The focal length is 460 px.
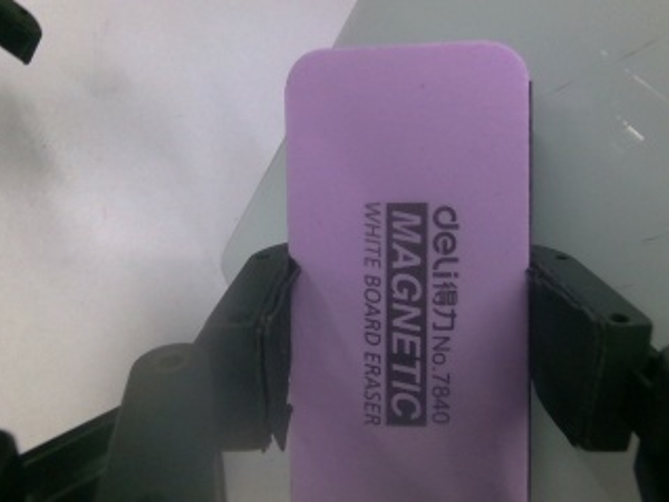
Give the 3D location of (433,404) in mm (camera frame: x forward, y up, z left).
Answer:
(88, -30, -20)

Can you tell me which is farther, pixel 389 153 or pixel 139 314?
pixel 139 314

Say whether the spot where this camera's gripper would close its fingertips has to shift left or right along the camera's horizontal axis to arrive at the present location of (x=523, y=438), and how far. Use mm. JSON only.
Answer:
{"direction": "right", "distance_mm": 20}

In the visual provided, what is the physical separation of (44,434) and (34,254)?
8.6cm

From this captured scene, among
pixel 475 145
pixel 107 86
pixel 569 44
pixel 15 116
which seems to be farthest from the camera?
pixel 107 86

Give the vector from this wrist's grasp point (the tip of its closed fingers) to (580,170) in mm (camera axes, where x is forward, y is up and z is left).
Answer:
(4, 28, -49)

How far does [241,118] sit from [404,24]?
0.174 metres

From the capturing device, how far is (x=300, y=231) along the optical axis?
0.092m

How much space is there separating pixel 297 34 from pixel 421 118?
0.322 metres

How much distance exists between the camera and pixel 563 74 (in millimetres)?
117

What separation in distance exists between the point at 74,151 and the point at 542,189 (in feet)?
0.816

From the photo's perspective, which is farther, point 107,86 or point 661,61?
point 107,86

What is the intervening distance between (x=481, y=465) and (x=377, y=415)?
22 millimetres

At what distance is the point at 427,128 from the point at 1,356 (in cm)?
19.9

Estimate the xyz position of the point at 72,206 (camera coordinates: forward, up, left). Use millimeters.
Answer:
(241, 23, 134)

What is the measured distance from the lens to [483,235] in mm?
85

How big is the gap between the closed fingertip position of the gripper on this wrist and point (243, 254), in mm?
117

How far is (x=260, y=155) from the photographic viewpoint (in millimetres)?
283

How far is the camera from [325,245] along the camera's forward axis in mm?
91

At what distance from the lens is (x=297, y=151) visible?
0.299 ft

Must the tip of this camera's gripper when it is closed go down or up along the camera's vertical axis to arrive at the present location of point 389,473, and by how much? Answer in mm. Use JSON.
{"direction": "down", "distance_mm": 38}

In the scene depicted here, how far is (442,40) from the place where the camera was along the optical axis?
0.139m

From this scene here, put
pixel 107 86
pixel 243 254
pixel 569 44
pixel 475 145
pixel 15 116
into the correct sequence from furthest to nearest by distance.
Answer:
pixel 107 86
pixel 15 116
pixel 243 254
pixel 569 44
pixel 475 145

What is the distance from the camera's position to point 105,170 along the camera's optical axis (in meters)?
0.258

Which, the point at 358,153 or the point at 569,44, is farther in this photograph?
the point at 569,44

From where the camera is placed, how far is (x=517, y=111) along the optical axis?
8.4cm

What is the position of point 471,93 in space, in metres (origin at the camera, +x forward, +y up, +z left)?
(0.085, 0.030, -0.026)
